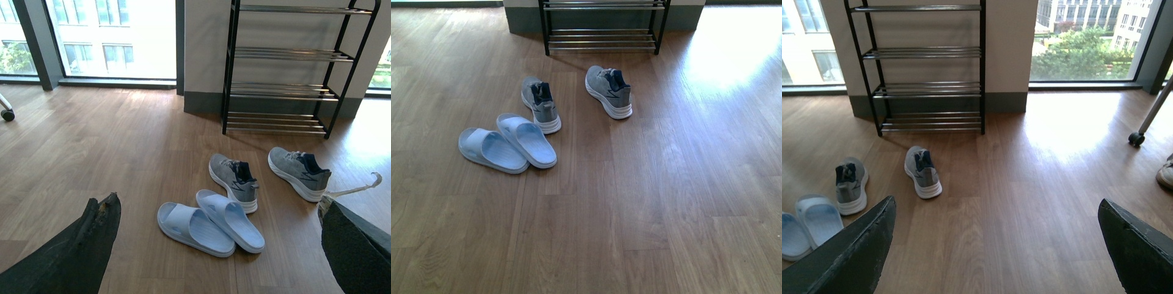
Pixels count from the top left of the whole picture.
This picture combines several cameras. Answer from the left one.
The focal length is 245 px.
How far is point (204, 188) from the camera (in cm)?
82.4
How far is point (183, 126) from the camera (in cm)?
119.1
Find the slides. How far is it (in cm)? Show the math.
Pixel: (228, 218)
Edge pixels: (203, 191), (263, 247)
Apparent size = √((263 - 203)² + (247 - 191)²) = 82 px
True size ≈ 23.3 cm
Depth = focal length × true size / apparent size = 245 × 23.3 / 82 = 69.6 cm
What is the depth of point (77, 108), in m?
1.377
